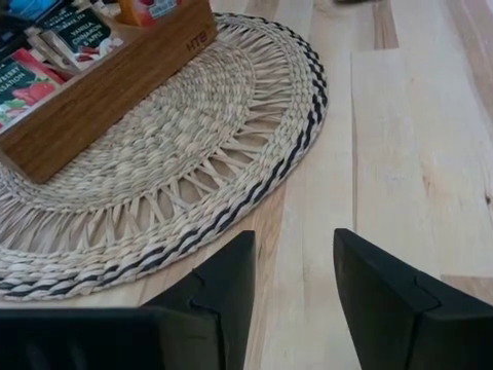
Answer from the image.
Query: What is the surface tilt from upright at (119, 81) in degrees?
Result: 2
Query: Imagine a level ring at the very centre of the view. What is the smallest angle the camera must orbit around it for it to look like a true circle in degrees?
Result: 42
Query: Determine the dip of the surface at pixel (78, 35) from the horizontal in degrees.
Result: 33
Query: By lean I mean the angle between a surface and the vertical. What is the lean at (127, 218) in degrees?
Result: 87
